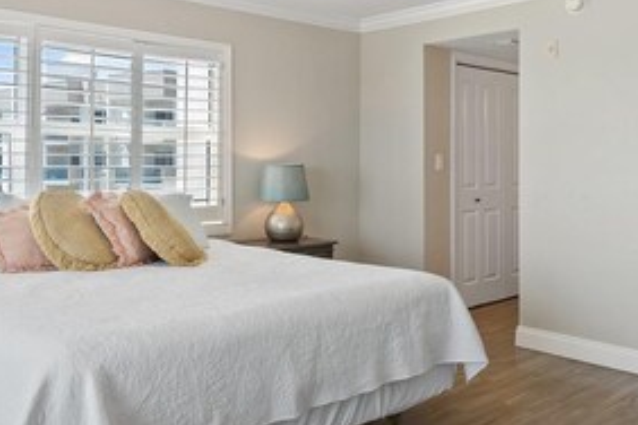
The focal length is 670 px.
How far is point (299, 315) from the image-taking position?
254cm

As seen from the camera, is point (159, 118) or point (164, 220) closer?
point (164, 220)

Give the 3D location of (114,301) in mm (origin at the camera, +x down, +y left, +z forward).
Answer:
(332, 780, 2572)

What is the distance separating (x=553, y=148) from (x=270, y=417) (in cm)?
289

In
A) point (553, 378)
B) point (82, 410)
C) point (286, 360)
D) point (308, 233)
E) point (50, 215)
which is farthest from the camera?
point (308, 233)

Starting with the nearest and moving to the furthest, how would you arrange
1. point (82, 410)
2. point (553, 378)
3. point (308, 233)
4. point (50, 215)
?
point (82, 410) < point (50, 215) < point (553, 378) < point (308, 233)

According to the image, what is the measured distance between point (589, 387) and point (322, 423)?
195 centimetres

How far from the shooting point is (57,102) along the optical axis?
3918 mm

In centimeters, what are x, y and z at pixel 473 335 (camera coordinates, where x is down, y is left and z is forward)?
(55, -70, 310)

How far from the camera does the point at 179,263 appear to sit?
343cm

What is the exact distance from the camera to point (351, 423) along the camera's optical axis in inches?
109

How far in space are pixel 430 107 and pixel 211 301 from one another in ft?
10.5

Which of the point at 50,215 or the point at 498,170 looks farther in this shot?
the point at 498,170

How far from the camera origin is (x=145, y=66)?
433cm

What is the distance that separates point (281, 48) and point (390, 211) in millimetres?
1584

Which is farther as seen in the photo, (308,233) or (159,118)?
(308,233)

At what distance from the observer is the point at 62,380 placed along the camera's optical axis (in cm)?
193

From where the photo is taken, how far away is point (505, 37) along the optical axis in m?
4.82

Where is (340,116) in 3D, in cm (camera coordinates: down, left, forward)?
(-82, -18, 555)

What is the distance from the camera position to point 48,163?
3925 mm

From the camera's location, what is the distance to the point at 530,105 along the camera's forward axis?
14.8 feet

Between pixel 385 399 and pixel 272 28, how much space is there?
3.11 meters

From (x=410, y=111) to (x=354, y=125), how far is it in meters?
0.58
